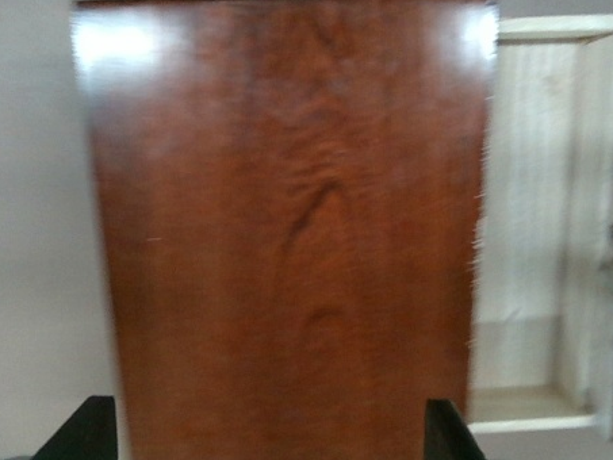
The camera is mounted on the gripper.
**Question:** Tell me the distance between the box near (292, 237) and the open tray near (543, 209).
**Answer:** roughly 22.3 centimetres

**Question:** Depth to the box near (292, 237), please.
**Answer:** roughly 35.1 centimetres

**Question:** Which one is deeper in the image, the open tray near (543, 209) or the spot at pixel (474, 221)?
**Answer:** the open tray near (543, 209)

**Question:** Which is farther from the spot the photo was taken from, the spot at pixel (303, 206) or the spot at pixel (524, 263)?
**Answer:** the spot at pixel (524, 263)

**Question:** depth from camera for the spot at pixel (416, 353)
**Answer:** roughly 37.2 centimetres

**Question:** What depth does the camera see the spot at pixel (46, 35) at?
**Answer:** roughly 51.8 centimetres

**Question:** Give the depth of the spot at pixel (112, 436) relative to the camera.
**Answer:** roughly 15.1 centimetres

**Question:** what is distance of the spot at pixel (164, 53) to the camera
**Answer:** roughly 32.2 centimetres

